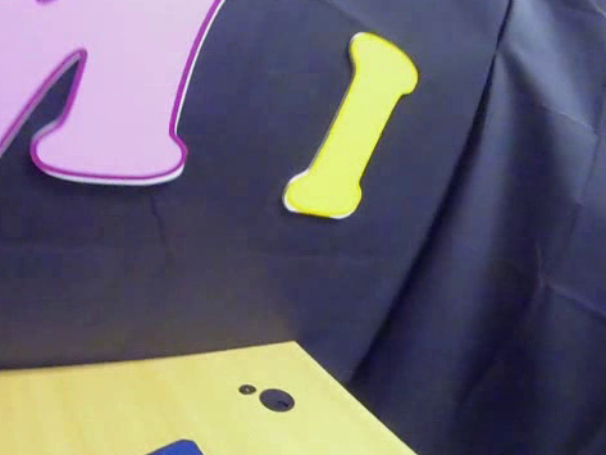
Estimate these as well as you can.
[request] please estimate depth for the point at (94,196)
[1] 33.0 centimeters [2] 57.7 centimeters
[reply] 1
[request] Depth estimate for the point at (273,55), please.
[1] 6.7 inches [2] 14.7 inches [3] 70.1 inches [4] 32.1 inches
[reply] 2
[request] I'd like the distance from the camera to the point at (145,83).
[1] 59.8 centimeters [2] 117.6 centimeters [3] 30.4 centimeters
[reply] 3
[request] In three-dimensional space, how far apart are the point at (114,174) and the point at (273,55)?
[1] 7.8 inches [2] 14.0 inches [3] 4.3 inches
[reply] 1
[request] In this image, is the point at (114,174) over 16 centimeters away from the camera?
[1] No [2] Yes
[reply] 2
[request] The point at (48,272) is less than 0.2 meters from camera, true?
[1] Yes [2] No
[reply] 2
